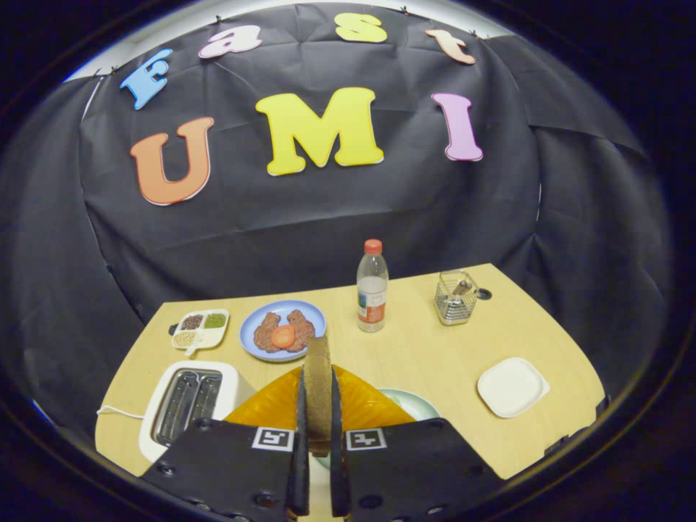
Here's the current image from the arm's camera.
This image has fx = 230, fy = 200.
measured distance the bottle at x=372, y=287 to the pale green plate at x=414, y=404:
0.268 meters.
measured depth of the pale green plate at x=414, y=404:
0.304 meters.
farthest of the tabletop at x=425, y=348 and the orange sheet at x=266, y=407:
The tabletop.
